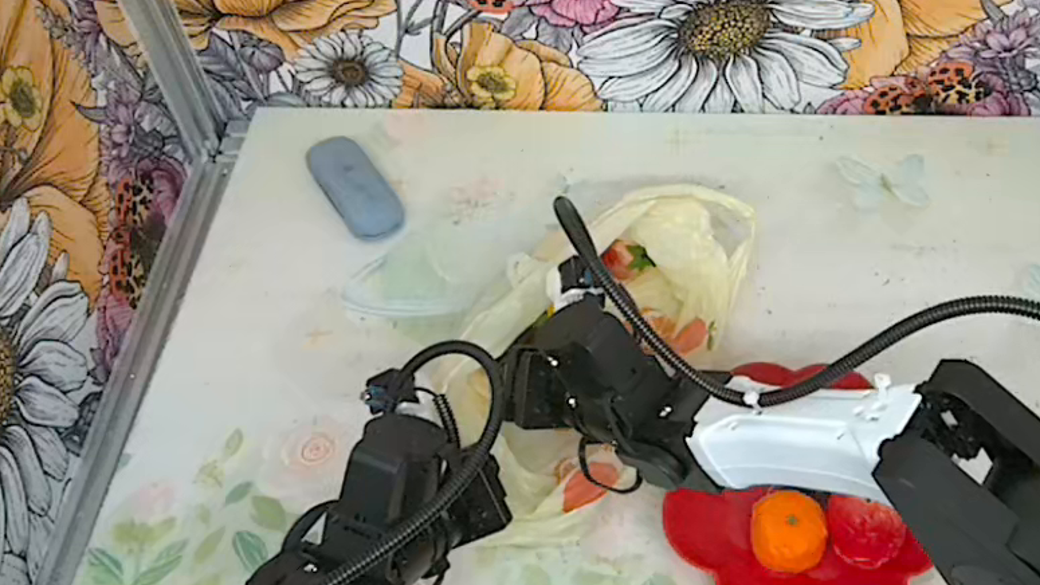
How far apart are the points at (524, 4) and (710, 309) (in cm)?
41.3
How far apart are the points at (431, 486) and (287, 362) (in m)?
0.410
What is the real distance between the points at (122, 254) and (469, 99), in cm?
42.3
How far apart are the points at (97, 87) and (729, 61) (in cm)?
68.2
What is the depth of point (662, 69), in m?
1.223
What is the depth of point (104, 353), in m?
1.061
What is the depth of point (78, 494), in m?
0.989
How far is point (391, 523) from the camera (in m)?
0.671
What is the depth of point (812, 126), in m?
1.251
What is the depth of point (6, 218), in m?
0.899
